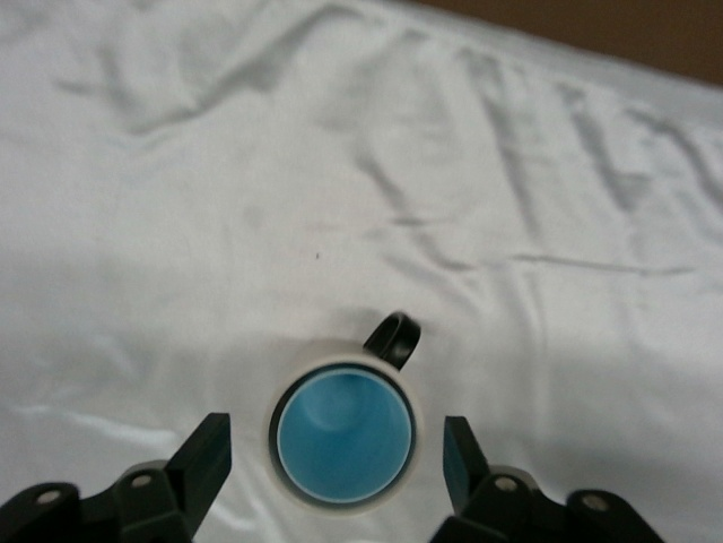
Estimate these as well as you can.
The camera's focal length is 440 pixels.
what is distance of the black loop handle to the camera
0.277 meters.
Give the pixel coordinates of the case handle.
The camera can't see the case handle from here.
